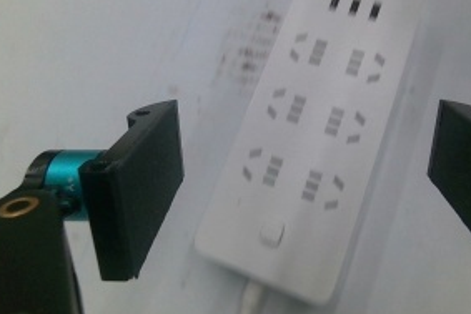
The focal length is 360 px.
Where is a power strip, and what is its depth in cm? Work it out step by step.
Position in the image: (275, 231)
Opposite edges: (252, 100), (377, 150)
Size in pixels = √((377 − 252)² + (150 − 100)²) = 135 px
True size ≈ 8.4 cm
Depth = focal length × true size / size in pixels = 360 × 8.4 / 135 = 22.4 cm
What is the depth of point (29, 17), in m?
0.320
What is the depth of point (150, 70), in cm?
28.6
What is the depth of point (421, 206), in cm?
22.9
